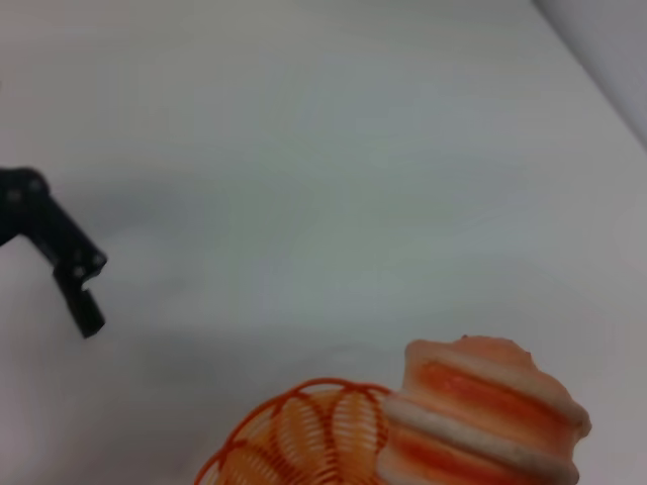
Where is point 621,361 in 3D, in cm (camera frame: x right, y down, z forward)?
(17.5, 7.0, 37.1)

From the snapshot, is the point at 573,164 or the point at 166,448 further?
the point at 573,164

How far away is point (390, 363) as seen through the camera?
35.9 cm

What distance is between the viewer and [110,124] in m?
0.469

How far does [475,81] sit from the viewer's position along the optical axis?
1.757 feet

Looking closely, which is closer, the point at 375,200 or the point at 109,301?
the point at 109,301

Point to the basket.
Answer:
[303, 440]

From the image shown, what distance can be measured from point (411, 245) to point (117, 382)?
203 mm

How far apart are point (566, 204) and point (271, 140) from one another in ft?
0.736

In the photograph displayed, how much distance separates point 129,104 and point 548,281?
33.9cm

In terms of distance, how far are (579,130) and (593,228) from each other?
10.7cm

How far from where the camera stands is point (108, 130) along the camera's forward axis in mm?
465

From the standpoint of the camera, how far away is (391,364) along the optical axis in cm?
35.8

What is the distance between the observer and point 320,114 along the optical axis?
49.5cm

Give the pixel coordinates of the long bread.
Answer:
(483, 418)

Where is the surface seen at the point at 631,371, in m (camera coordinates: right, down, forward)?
(0.179, 0.076, 0.367)

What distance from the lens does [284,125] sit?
483 millimetres

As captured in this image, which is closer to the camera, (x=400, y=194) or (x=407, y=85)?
(x=400, y=194)

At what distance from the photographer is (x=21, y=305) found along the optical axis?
36.6 cm
